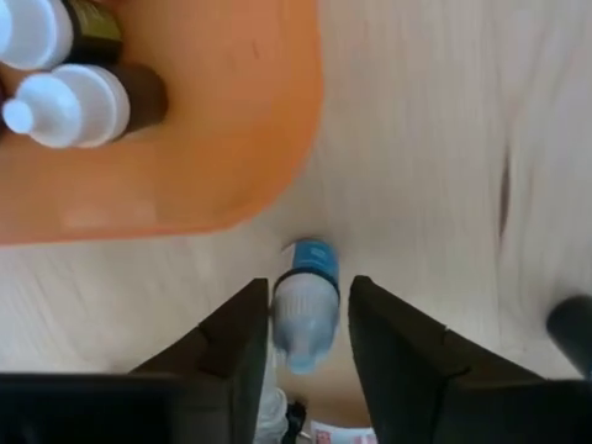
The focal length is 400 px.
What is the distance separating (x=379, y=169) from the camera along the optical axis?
118mm

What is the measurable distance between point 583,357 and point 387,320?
0.074m

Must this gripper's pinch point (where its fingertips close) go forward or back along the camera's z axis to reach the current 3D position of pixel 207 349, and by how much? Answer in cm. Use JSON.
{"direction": "back", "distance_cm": 4.5}

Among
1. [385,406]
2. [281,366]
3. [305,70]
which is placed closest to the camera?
[385,406]

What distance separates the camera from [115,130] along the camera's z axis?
0.087 meters

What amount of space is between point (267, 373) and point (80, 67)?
0.095 m

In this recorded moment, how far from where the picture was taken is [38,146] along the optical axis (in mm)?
122

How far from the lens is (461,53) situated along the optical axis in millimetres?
107

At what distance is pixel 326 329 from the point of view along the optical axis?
0.093m

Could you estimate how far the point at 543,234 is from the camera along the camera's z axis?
0.121 meters

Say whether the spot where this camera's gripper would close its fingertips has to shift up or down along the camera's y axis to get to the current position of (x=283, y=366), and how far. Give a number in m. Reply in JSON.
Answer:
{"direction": "down", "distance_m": 0.031}

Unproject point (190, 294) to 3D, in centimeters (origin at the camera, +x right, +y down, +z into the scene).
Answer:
(-3.6, 2.5, 13.6)

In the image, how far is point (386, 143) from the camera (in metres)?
0.116

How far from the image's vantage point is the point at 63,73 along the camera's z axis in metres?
0.077

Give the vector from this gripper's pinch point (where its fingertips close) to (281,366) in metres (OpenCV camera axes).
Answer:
(-0.009, 0.031, 0.032)

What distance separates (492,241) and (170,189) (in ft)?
0.327

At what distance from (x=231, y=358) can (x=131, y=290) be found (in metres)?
0.088

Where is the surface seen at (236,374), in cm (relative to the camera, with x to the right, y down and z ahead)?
(-1.0, 2.4, 6.3)

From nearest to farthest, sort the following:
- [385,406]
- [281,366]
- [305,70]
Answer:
[385,406] < [305,70] < [281,366]

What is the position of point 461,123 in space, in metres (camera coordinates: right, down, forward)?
(0.046, -0.027, 0.113)

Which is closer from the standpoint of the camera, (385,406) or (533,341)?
(385,406)

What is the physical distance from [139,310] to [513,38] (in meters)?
0.141

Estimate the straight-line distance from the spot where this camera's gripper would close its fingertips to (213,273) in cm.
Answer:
3.9

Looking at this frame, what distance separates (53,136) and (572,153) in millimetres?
130

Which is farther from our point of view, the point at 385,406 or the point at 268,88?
the point at 268,88

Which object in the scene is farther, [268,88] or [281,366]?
[281,366]

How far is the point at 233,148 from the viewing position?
119mm
